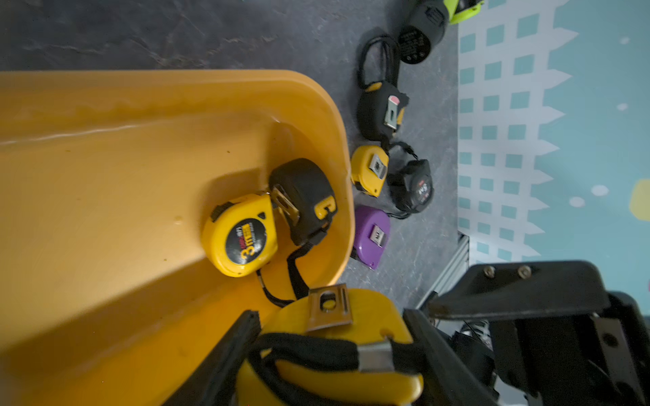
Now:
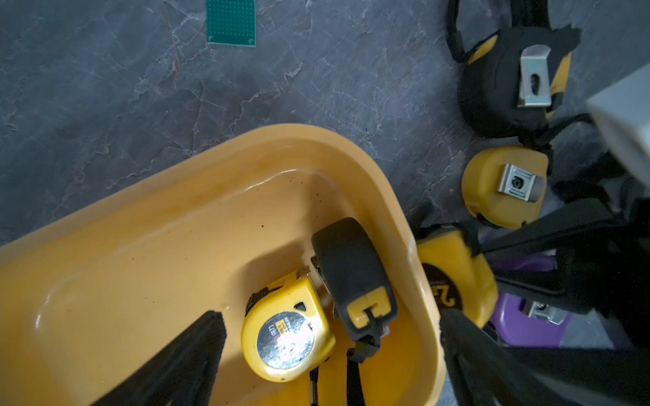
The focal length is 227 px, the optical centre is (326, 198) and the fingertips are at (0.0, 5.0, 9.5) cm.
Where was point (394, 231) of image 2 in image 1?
[341, 165]
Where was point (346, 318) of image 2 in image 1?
[312, 213]
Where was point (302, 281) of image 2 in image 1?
[265, 197]
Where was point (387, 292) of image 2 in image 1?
[334, 199]
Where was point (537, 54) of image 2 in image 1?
[394, 101]
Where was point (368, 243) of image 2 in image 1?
[322, 172]
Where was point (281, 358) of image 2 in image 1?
[241, 255]
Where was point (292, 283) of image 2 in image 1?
[256, 198]
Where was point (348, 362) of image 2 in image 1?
[288, 261]
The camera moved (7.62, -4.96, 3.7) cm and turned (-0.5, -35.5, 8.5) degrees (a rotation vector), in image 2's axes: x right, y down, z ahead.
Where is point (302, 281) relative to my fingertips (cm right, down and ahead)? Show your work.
In image 1: (265, 197)
Lens distortion: small
With the camera's turn undone = (265, 197) rotated by (0.5, 35.5, -8.5) degrees = (411, 193)
Parallax in x = 411 - 302 = 109 px
Pixels from centre = 411 - 326 = 85 px
Depth = (focal length * move right - pixels from centre * move ahead) / parallax = (227 * 7.62 - 85 * 3.7) / 109 = (1729.74 - 314.5) / 109 = 1415.24 / 109 = 13.0 cm
Right of the camera ~ -1.4 cm
Down from the camera ~ 4.5 cm
Offset = (right, down, depth) - fingertips = (-1.4, 4.5, 13.0) - (0.0, 5.0, 9.5) = (-1.4, -0.5, 3.5) cm
Would closing now pinch that exact spot? no
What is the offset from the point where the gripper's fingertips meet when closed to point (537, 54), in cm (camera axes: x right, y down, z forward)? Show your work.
In image 1: (394, 101)
Lens distortion: small
With the camera's turn undone = (394, 101) rotated by (0.5, 35.5, -8.5) degrees = (588, 20)
Parallax in x = 588 - 537 = 51 px
Pixels from centre = 588 - 326 = 262 px
Depth = (focal length * move right - pixels from centre * move ahead) / parallax = (227 * 7.62 - 262 * 3.7) / 51 = (1729.74 - 969.4) / 51 = 760.34 / 51 = 14.9 cm
Right of the camera ~ 13.9 cm
Down from the camera ~ -8.8 cm
Offset = (right, down, depth) - fingertips = (13.9, -8.8, 14.9) - (0.0, 5.0, 9.5) = (13.9, -13.8, 5.4) cm
Would closing now pinch that exact spot? no
